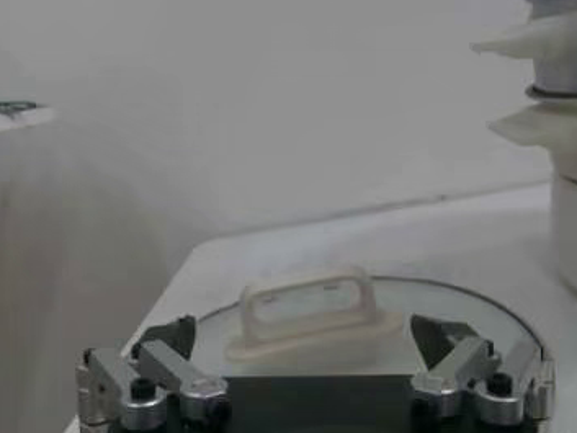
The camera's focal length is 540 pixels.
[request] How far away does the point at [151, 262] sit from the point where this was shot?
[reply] 76.9 centimeters
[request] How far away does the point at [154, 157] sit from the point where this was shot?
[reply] 72.7 centimeters
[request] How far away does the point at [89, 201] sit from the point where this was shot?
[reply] 75.4 centimeters
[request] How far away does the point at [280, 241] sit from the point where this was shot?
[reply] 67.5 centimeters
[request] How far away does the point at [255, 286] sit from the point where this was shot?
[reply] 35.4 centimeters
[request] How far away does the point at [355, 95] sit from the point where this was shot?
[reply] 68.3 centimeters
